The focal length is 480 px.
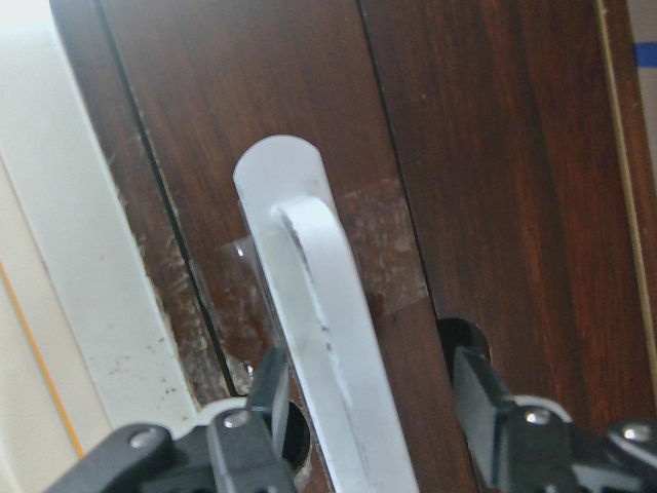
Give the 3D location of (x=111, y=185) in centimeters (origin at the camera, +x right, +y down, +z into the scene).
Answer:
(-7.1, -1.9, 15.1)

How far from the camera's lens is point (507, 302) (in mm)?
192

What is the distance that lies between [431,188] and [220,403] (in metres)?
0.105

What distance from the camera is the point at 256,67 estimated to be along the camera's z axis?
15.7 centimetres

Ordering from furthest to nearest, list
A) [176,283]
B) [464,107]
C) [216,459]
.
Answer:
1. [464,107]
2. [176,283]
3. [216,459]

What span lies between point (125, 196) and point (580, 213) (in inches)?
6.75

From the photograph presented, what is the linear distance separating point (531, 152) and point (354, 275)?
98 millimetres

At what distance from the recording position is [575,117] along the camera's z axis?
0.189 metres

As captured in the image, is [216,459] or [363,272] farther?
[363,272]

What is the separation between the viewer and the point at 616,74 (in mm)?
191

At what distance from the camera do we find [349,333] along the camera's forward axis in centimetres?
13.5

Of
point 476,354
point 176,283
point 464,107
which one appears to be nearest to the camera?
point 476,354

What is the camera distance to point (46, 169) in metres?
0.146

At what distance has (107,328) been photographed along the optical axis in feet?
0.513

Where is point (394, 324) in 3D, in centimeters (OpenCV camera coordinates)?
(2.2, 3.0, 18.1)

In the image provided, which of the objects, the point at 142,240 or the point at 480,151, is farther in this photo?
the point at 480,151

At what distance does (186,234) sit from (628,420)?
5.11 inches

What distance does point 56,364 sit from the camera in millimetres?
154

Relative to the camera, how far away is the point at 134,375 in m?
0.160

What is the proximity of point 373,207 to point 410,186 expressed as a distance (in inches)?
0.64

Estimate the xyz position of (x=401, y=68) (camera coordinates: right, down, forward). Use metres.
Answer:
(0.023, -0.062, 0.169)
